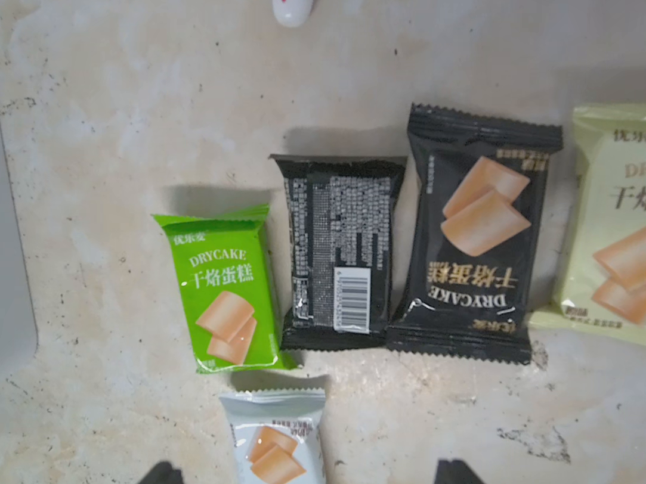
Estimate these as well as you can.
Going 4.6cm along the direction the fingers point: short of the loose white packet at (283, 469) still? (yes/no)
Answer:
Yes
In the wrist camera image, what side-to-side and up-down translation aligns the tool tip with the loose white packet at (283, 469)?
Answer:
Shift it 1.5cm to the left and 9.4cm down.
